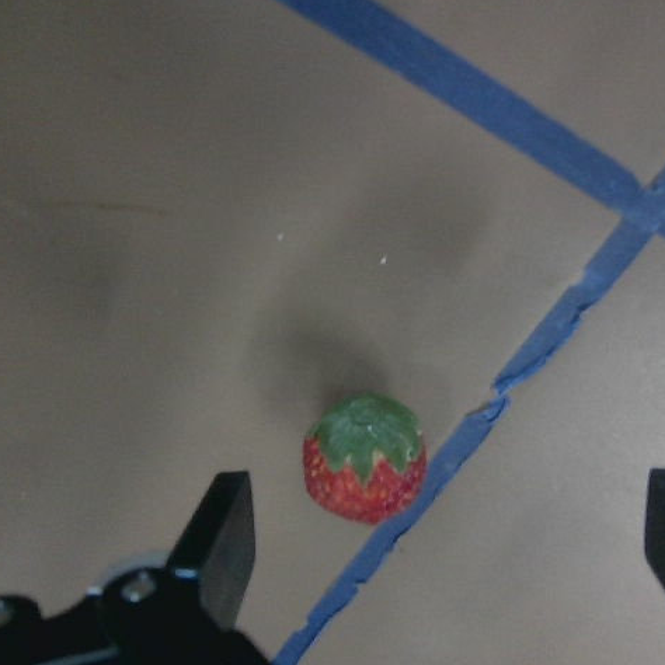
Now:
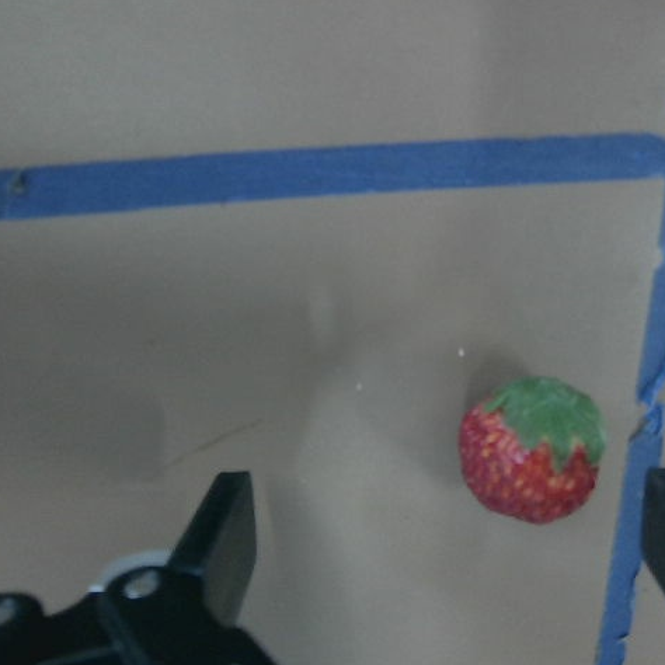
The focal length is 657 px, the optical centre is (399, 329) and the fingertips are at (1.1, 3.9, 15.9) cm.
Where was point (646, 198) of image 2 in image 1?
[599, 223]
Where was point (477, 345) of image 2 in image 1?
[400, 265]
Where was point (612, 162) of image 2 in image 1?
[592, 177]
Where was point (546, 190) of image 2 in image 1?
[533, 166]
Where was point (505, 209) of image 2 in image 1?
[493, 161]
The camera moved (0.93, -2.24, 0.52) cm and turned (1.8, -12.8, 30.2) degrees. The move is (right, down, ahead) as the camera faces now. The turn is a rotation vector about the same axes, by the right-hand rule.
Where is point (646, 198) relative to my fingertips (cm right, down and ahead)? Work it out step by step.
Same point in image 1: (599, 223)
Lens distortion: small
Without the rotation = (599, 223) rotated by (-1.8, 12.8, -30.2) degrees = (679, 102)
Parallax in y = 102 − 198 = -96 px
Pixels from centre = 102 − 329 = -227 px
Depth = (focal length × move down − pixels from centre × move ahead) / parallax = (657 × (-2.24) − (-227) × 0.52) / (-96) = (-1471.68 − (-118.04)) / (-96) = -1353.64 / (-96) = 14.1 cm
Right of the camera = (x − centre x) × depth / focal length = (646 − 399) × 14.1 / 657 = 5.3 cm
Down from the camera = (y − centre y) × depth / focal length = (198 − 329) × 14.1 / 657 = -2.8 cm
From the fingertips = (right, down, depth) − fingertips = (5.3, -2.8, 14.1) − (1.1, 3.9, 15.9) = (4.2, -6.7, -1.8) cm
If I closed now, would that point be between the fingertips? no
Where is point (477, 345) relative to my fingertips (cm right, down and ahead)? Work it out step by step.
Same point in image 1: (400, 265)
Lens distortion: small
Without the rotation = (400, 265) rotated by (-1.8, 12.8, -30.2) degrees = (514, 254)
Parallax in y = 254 − 345 = -91 px
Pixels from centre = 254 − 329 = -75 px
Depth = (focal length × move down − pixels from centre × move ahead) / parallax = (657 × (-2.24) − (-75) × 0.52) / (-91) = (-1471.68 − (-39)) / (-91) = -1432.68 / (-91) = 15.7 cm
Right of the camera = (x − centre x) × depth / focal length = (477 − 399) × 15.7 / 657 = 1.9 cm
Down from the camera = (y − centre y) × depth / focal length = (345 − 329) × 15.7 / 657 = 0.4 cm
From the fingertips = (right, down, depth) − fingertips = (1.9, 0.4, 15.7) − (1.1, 3.9, 15.9) = (0.8, -3.5, -0.2) cm
If I closed now, would that point be between the fingertips? no
